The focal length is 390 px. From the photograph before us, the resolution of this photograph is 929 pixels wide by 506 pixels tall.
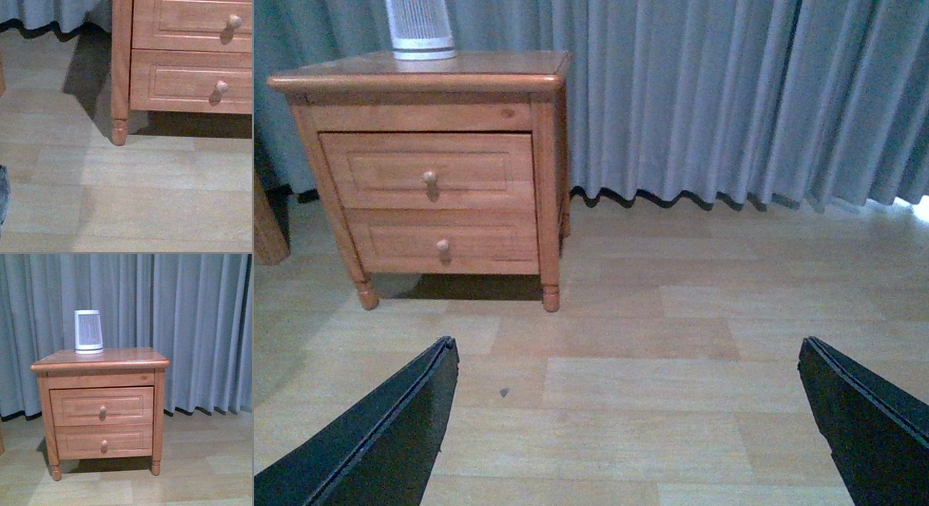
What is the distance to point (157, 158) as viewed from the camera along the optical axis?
86.8 cm

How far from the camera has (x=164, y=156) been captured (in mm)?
875

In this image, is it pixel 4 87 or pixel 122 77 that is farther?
pixel 4 87

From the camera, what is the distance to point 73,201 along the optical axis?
760 millimetres

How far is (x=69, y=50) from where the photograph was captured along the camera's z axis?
4.225 feet

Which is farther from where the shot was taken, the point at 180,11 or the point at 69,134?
the point at 69,134

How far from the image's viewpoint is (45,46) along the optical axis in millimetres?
1302

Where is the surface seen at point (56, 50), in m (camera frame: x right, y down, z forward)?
(-0.229, -0.249, 1.285)

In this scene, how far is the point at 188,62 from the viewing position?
754 millimetres

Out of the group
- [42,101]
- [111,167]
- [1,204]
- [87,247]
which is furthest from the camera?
[42,101]

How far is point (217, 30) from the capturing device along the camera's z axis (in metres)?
0.71

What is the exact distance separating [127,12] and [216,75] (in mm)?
216

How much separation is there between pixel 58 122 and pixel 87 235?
351mm

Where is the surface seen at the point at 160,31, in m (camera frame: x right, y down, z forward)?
(0.063, -0.176, 0.720)

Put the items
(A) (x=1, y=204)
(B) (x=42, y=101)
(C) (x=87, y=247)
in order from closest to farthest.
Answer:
(A) (x=1, y=204)
(C) (x=87, y=247)
(B) (x=42, y=101)

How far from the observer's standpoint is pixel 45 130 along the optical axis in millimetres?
940

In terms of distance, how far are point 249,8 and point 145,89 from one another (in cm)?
25.1

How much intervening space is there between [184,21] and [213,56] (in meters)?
0.09

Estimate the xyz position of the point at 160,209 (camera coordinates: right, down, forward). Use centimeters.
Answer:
(6.6, 15.6, 75.2)

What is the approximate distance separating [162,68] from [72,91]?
0.39 meters

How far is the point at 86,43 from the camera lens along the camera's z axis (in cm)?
133.3

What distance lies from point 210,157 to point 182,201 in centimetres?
15.2

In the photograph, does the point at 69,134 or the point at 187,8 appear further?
the point at 69,134
